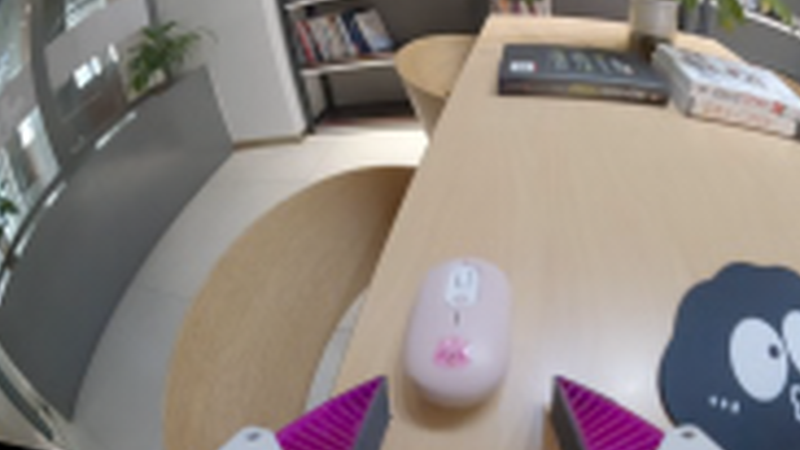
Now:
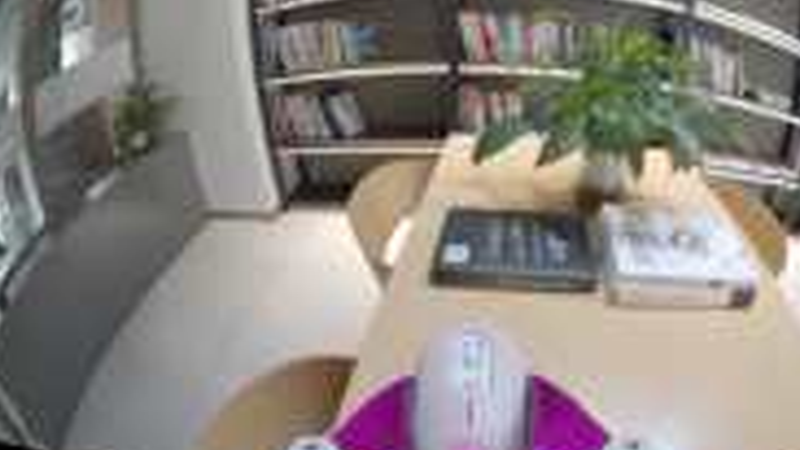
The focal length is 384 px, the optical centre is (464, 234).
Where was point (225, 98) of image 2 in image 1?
[246, 25]
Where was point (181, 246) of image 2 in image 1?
[204, 179]
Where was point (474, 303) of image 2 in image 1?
[547, 107]
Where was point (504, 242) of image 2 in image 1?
[569, 61]
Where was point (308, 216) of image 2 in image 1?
[334, 135]
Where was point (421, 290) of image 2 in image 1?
[488, 100]
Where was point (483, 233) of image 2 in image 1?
[545, 56]
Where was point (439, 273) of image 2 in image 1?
[506, 82]
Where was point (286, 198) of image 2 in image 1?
[312, 121]
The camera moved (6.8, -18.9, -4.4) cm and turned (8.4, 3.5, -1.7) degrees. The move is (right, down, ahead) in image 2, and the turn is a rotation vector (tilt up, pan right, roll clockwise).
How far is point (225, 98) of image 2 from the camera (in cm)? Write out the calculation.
Same point in image 1: (246, 25)
Lens distortion: too large to triangulate
Estimated depth: about 176.5 cm
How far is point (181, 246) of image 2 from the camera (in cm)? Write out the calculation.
Same point in image 1: (204, 179)
Lens distortion: too large to triangulate
Estimated depth: about 194.9 cm
